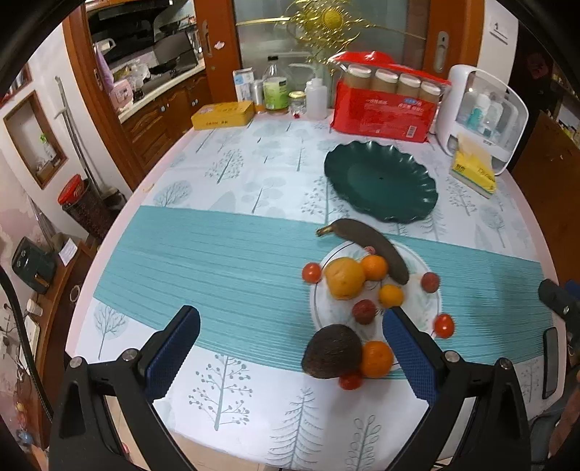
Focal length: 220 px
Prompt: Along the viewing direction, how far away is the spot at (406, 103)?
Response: 41.4 cm

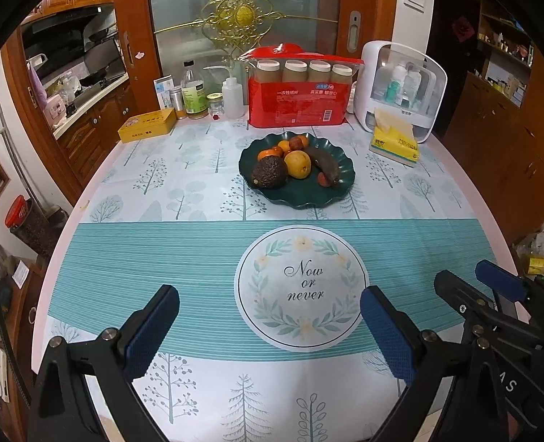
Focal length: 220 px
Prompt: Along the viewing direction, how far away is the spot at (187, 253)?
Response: 34.4 cm

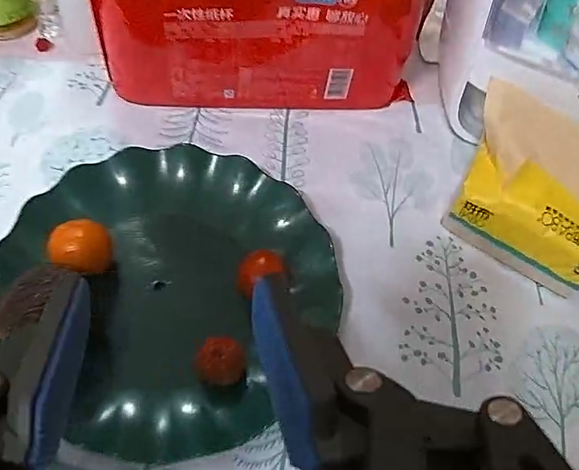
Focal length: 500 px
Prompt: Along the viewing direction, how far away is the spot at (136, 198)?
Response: 36.9 cm

